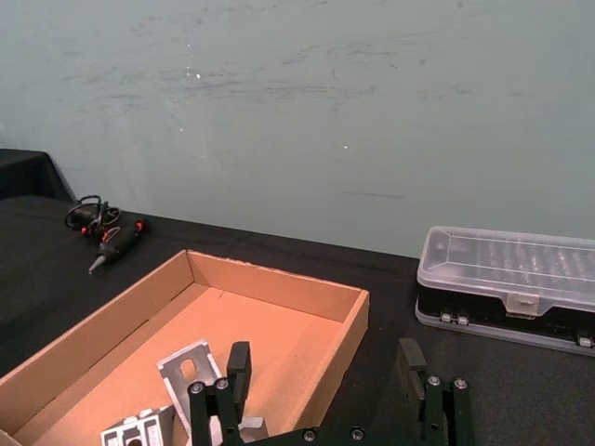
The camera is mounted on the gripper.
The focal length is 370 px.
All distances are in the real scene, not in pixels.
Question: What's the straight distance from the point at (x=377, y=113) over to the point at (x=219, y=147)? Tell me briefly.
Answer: The distance is about 369 millimeters.

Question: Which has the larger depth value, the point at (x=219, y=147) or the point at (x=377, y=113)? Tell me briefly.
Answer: the point at (x=219, y=147)

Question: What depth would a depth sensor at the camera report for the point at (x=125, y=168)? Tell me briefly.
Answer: It's about 1017 millimeters away.

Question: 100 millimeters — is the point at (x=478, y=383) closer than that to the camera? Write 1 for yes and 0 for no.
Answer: 0

